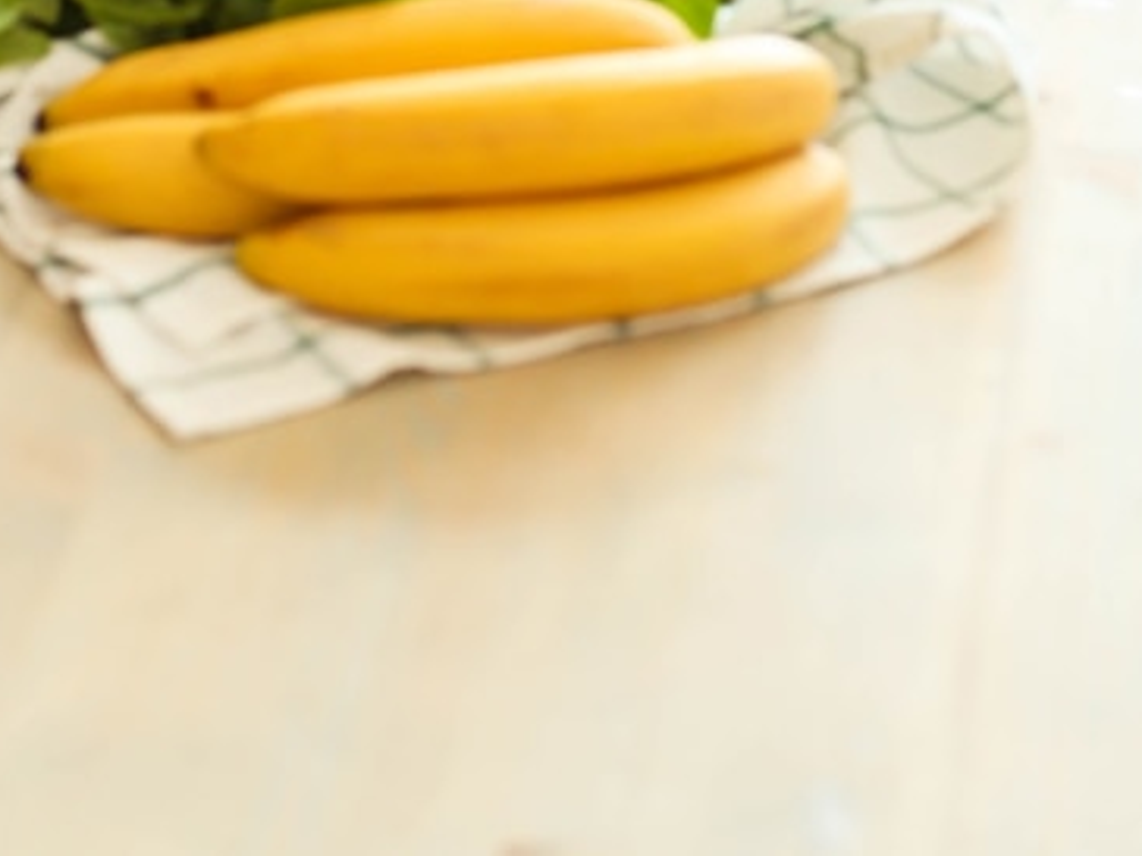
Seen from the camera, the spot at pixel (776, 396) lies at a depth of 1.2 metres.
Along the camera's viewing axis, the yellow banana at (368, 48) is 1.3 metres out.
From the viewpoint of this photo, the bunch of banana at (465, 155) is 1.2 metres away.
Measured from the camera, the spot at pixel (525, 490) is 1.2 metres away.
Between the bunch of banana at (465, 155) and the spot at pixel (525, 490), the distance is 0.1 metres.
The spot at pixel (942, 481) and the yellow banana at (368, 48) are 0.2 metres apart.
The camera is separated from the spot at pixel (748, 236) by 1.2 metres.
